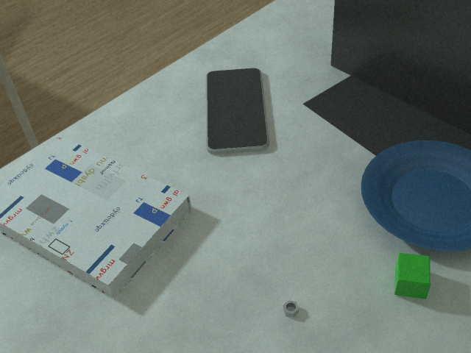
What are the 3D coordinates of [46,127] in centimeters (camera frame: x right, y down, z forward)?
(-65.8, -17.1, 210.8)

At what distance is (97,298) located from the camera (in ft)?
1.894

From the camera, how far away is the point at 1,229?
0.637 meters

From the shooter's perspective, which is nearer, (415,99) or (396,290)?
(396,290)

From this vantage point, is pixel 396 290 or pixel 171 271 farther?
pixel 171 271

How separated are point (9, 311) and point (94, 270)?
0.298ft

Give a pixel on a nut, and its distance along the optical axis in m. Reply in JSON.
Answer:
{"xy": [291, 304], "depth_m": 0.556}

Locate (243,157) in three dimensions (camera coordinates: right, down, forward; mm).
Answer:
(10, -22, 694)

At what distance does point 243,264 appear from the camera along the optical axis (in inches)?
23.37

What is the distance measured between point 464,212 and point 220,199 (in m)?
0.252

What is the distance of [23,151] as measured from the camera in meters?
2.033

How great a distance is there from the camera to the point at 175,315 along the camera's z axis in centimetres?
56.0

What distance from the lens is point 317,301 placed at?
56.0 cm

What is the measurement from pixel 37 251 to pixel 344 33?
44.2cm

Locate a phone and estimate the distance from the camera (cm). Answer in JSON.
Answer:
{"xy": [235, 112], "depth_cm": 73.7}

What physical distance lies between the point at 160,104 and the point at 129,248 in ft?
0.802

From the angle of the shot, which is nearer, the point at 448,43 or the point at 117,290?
the point at 117,290

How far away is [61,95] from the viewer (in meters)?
2.224

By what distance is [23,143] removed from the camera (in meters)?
2.058
